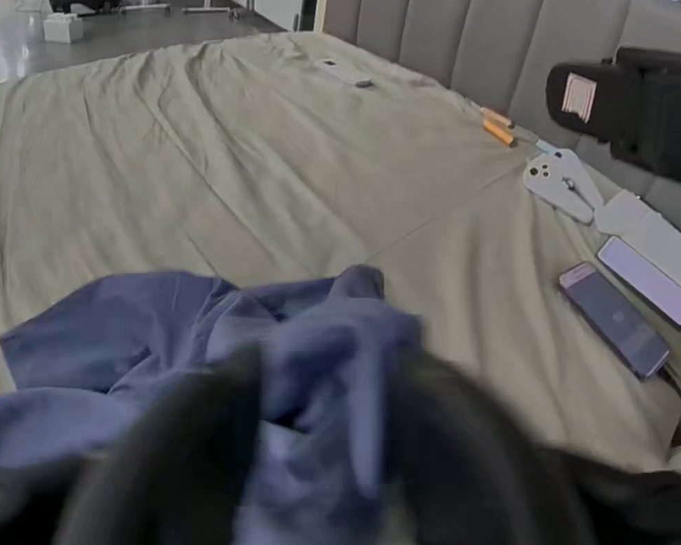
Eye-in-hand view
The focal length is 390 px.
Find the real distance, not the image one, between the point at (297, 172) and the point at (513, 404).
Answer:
14.4in
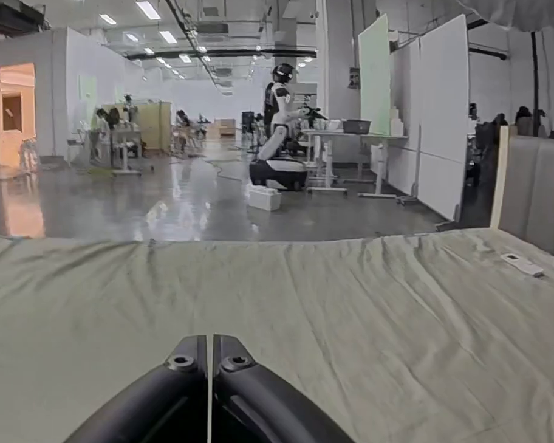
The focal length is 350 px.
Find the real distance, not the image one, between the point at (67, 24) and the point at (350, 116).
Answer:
253.6in
